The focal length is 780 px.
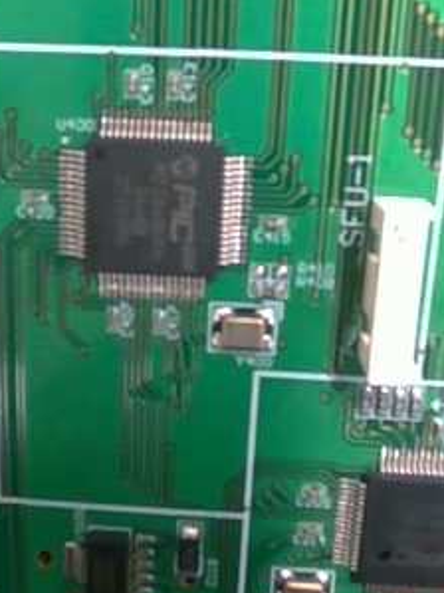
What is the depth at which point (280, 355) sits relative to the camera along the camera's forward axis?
6.0cm

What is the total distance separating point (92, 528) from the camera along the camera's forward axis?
0.064 m

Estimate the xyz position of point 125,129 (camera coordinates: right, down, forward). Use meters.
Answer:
(-0.007, -0.012, 0.055)

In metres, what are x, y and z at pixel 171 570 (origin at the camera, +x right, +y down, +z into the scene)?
(-0.004, 0.023, 0.066)

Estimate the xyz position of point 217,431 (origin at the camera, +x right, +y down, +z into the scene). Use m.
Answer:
(0.000, 0.011, 0.062)

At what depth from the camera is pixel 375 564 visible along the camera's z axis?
0.064m

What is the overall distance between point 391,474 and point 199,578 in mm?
18

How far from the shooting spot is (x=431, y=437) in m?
0.061

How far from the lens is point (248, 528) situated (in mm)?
64

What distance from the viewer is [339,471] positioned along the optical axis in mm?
63

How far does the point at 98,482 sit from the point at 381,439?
2.3 cm

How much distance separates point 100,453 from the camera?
0.204 ft

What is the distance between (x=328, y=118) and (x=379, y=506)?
0.100 feet

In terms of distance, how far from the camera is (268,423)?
2.41 inches

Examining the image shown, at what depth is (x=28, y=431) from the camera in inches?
2.43

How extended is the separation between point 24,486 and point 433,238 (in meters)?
0.038

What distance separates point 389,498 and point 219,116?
0.032 metres
